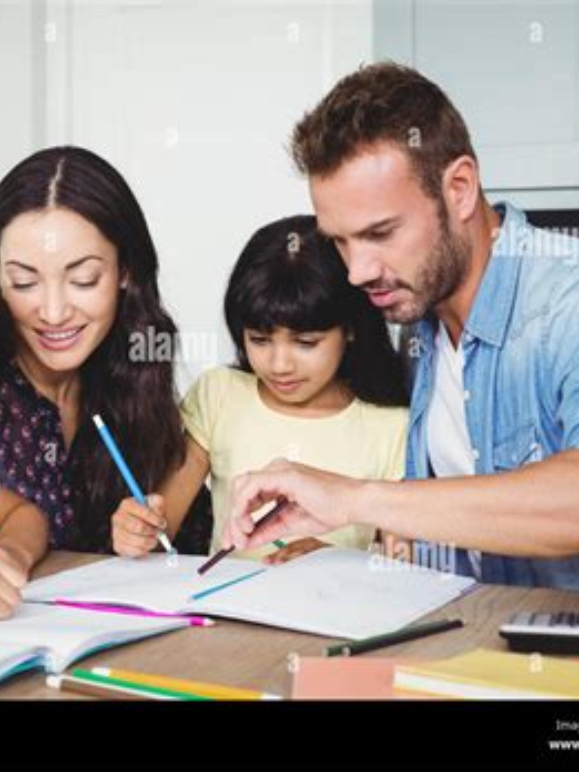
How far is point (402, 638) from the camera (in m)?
1.077
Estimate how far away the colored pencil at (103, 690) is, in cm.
94.3
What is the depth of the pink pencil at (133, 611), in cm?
120.2
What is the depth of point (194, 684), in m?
0.926
